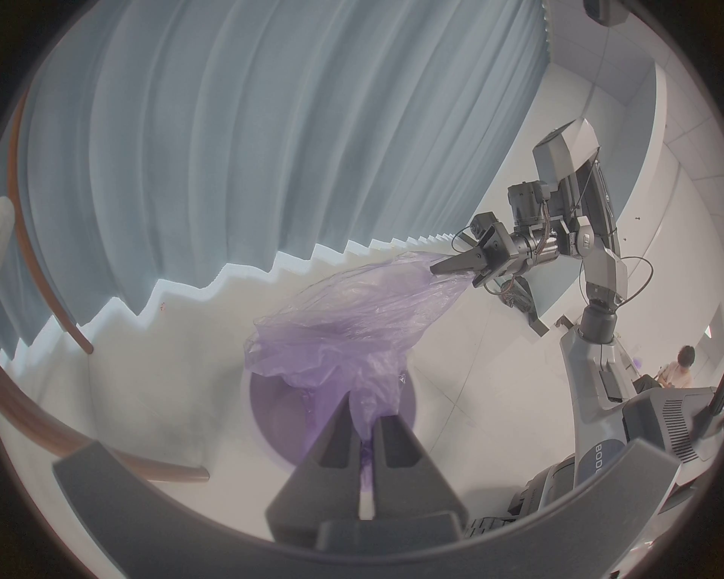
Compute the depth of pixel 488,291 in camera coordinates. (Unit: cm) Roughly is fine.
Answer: 132
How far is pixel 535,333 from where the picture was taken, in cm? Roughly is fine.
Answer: 113
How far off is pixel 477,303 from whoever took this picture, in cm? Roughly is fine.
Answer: 109
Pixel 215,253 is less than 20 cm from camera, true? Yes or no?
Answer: No.
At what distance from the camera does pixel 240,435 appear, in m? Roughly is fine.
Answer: 0.28
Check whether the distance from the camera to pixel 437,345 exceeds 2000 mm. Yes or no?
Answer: No.
